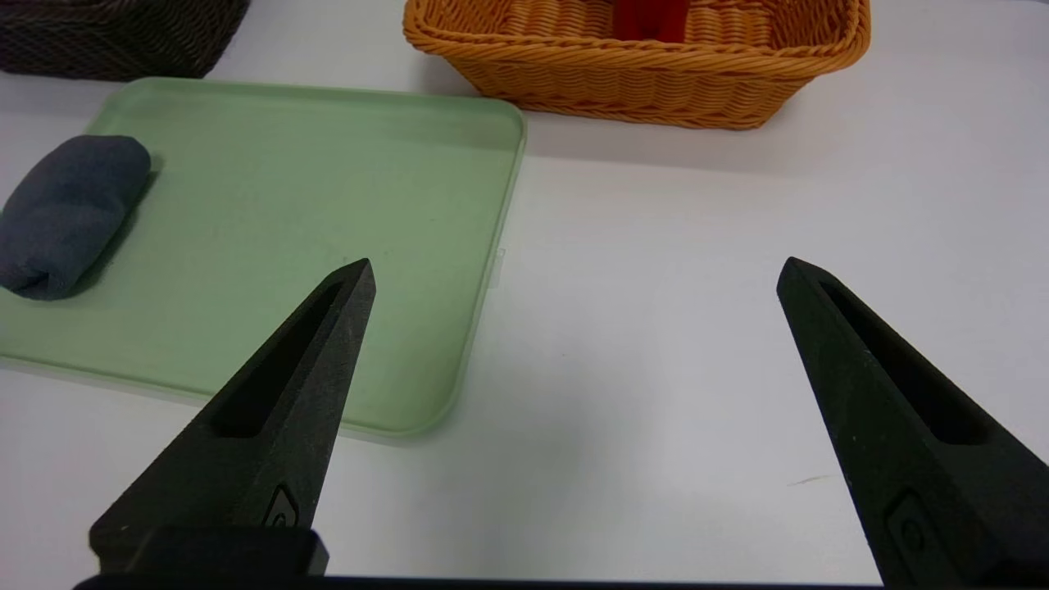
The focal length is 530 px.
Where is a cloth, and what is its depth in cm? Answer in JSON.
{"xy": [70, 208], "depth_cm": 36.8}
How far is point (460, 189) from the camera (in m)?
0.394
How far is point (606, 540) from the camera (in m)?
0.277
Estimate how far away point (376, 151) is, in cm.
42.0
